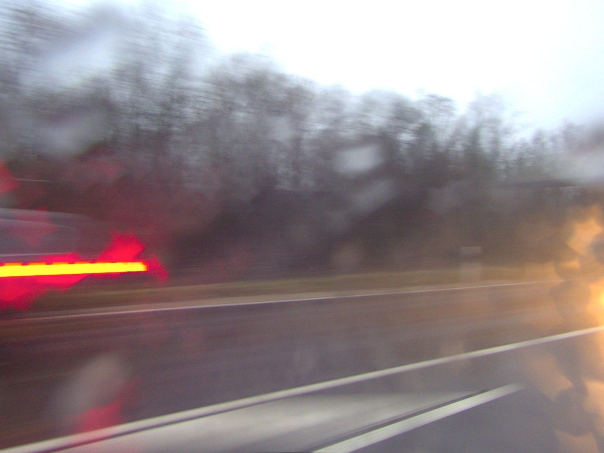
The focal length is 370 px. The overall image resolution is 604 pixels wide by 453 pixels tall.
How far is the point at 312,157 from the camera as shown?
18.8 m

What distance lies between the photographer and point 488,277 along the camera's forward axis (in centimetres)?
1230

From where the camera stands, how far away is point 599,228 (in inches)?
1170

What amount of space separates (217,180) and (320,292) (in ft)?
21.8

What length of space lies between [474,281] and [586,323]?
16.8 ft

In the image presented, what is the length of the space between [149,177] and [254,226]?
16.4 ft

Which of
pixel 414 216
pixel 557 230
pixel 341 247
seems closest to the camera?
pixel 341 247

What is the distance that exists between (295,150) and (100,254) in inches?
516

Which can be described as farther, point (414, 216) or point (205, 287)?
point (414, 216)

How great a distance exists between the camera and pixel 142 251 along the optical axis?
13.3 feet

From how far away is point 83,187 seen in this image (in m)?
14.4

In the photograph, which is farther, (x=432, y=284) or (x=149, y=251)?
(x=432, y=284)

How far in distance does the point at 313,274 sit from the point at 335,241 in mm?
5216

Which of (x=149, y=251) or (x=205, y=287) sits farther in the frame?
(x=205, y=287)

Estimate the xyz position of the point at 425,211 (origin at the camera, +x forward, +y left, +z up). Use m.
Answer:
(20.68, -6.79, 0.77)

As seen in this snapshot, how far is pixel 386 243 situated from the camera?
19.6 m

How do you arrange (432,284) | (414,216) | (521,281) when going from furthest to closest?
(414,216)
(521,281)
(432,284)

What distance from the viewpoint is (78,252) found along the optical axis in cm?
380

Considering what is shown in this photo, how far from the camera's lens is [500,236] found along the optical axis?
21.1 metres

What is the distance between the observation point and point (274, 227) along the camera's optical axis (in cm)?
1686

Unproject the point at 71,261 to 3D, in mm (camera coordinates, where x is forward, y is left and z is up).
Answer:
(3671, 2312, -334)

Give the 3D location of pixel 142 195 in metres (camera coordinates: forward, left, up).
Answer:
(15.22, 6.61, 1.23)

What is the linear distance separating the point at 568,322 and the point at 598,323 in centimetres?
64
